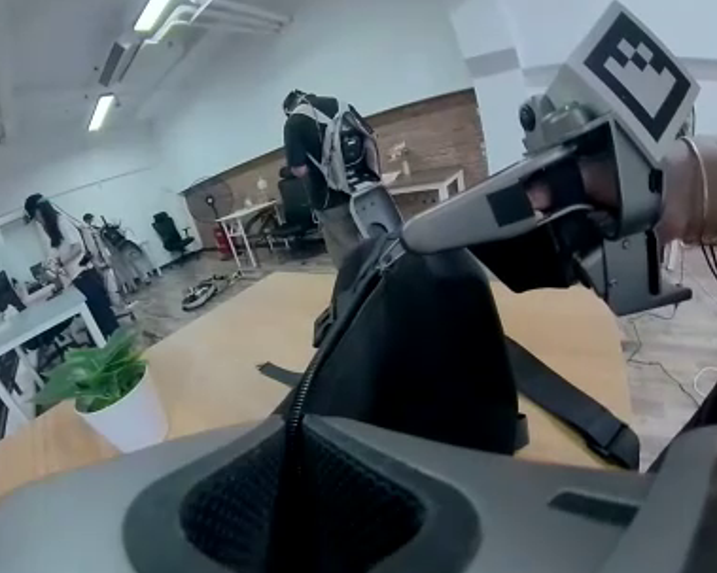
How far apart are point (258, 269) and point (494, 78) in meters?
3.167

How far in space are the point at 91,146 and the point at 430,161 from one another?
5.636m

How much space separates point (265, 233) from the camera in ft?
12.096

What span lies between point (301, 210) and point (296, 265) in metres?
0.723

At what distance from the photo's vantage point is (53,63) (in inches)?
62.99

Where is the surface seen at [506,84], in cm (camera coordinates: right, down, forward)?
(126.4, -158.0, 197.8)

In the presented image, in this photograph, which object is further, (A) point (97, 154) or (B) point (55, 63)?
(A) point (97, 154)

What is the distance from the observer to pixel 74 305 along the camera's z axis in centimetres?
117.4

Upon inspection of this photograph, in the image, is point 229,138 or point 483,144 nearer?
point 483,144

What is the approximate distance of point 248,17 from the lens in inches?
81.65

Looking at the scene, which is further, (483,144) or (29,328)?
(483,144)

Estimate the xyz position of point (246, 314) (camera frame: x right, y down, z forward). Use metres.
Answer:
(-0.246, 0.065, 0.600)

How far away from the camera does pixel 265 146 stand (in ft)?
11.276

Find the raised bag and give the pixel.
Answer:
(428, 350)

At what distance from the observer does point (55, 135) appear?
2802 mm

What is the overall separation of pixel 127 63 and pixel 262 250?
3079 millimetres

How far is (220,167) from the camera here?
156.96 inches

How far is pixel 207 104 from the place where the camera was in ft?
11.338
